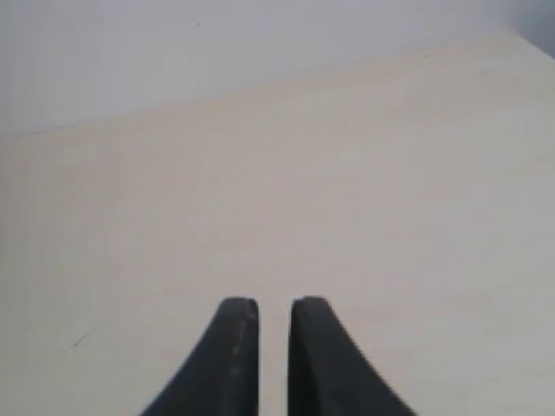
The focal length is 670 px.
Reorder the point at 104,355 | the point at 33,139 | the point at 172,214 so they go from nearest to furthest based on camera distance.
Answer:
the point at 104,355 < the point at 172,214 < the point at 33,139

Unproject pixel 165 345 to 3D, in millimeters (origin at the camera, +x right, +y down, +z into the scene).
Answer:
(-70, 86, 427)

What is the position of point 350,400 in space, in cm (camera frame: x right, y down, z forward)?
(0.9, 2.3, 8.4)

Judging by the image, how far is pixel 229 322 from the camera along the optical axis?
0.345 feet

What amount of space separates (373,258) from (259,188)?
12.6 cm

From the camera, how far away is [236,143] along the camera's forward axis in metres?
0.608

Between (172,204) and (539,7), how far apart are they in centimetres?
45.1

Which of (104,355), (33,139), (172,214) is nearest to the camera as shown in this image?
(104,355)

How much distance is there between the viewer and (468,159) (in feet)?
1.788

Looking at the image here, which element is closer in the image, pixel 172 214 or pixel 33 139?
pixel 172 214

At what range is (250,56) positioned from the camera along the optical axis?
667 mm

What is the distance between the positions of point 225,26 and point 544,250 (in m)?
0.358

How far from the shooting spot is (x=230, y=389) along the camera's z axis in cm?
8.7

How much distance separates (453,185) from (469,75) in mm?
187

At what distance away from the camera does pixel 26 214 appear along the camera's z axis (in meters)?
0.558

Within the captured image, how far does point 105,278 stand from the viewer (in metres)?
0.484

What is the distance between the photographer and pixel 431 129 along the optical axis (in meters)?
0.588

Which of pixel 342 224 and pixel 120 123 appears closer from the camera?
pixel 342 224

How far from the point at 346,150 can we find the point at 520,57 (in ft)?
0.773

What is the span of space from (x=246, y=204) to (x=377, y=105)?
0.183 meters

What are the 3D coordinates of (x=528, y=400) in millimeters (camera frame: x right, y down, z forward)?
(133, 101, 368)

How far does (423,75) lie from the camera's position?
0.670m

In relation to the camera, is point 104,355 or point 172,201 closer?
point 104,355
